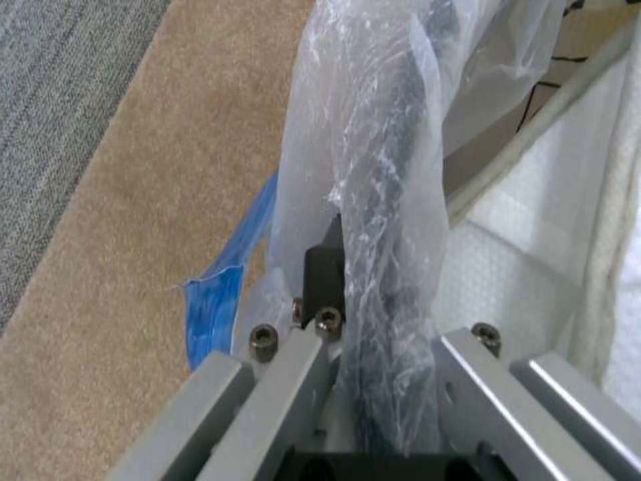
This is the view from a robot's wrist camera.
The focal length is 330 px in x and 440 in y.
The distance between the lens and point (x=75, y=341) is 37 cm.
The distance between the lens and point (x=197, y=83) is 42 cm.
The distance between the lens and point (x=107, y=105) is 42 cm.
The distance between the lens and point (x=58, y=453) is 35 cm.
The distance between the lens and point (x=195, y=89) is 42 cm.
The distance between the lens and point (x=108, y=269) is 38 cm.
